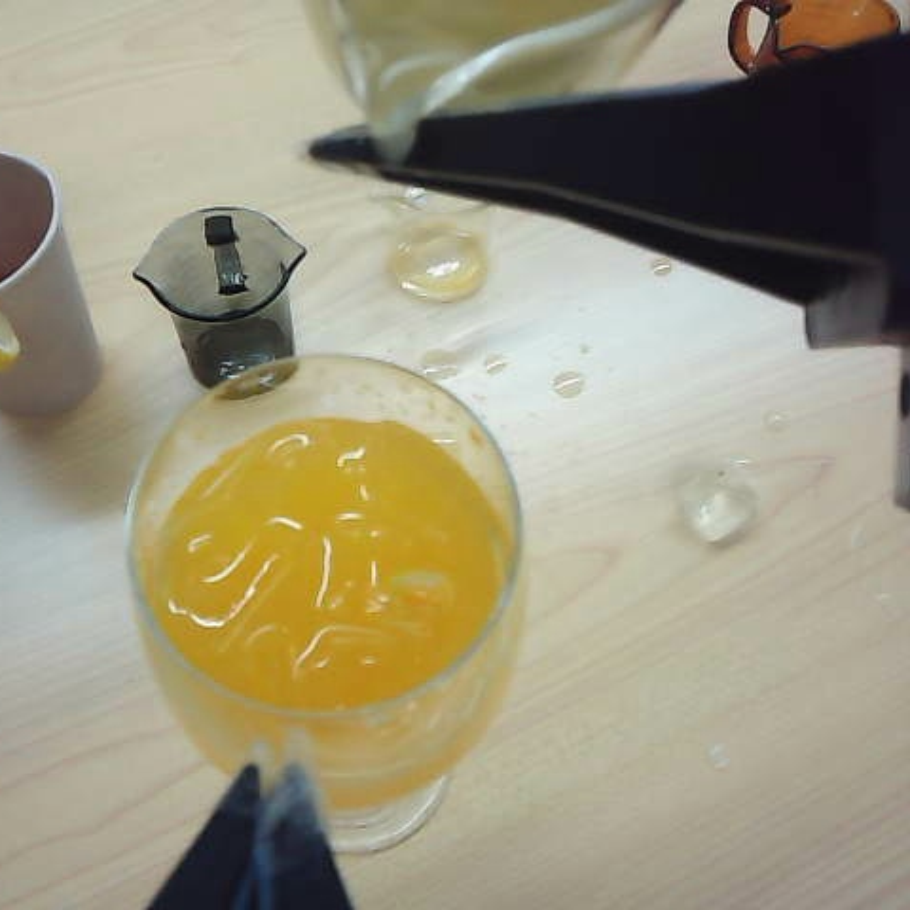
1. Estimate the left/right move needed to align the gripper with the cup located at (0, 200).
133 millimeters left.
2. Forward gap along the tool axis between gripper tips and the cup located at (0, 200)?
That'd be 286 millimeters.
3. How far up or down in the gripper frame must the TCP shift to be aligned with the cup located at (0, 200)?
Should be 2 millimeters up.
